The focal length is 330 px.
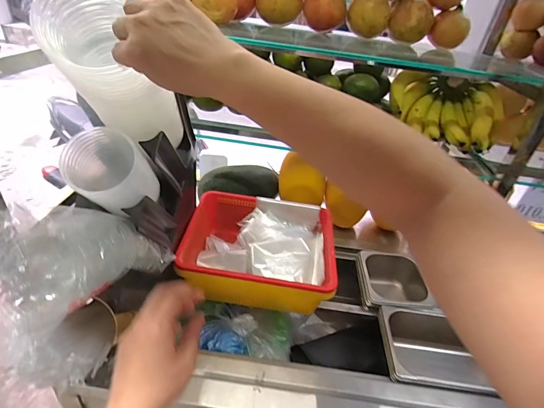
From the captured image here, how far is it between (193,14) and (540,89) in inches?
25.38

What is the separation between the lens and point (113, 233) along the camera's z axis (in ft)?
1.332

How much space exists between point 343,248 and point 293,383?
0.451 metres

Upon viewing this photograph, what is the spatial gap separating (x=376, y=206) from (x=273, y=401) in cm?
47.4

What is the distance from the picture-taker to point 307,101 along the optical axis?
0.842ft

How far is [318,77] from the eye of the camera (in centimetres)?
79.4

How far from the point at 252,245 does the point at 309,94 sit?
58.7cm

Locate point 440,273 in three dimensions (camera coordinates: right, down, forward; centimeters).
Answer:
(11.5, 4.7, 22.3)

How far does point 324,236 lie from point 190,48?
2.015ft

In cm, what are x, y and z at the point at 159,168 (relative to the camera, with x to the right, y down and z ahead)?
(-18.2, -5.7, 52.7)

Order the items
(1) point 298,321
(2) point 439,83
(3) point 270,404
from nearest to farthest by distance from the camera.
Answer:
(3) point 270,404 → (2) point 439,83 → (1) point 298,321

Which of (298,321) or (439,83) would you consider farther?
(298,321)

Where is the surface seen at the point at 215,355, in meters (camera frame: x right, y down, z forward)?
(-0.110, 0.294, 0.631)

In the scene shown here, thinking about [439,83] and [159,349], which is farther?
[439,83]

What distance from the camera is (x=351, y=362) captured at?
0.757m

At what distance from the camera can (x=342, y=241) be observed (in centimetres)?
95.8

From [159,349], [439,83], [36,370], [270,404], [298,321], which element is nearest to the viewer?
[159,349]

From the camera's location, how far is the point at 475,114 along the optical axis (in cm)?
75.4

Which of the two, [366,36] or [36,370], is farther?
[366,36]

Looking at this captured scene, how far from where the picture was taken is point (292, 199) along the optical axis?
950 mm

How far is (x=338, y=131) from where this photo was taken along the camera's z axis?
25.2 centimetres

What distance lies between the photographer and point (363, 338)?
786mm

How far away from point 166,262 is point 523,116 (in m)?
0.804
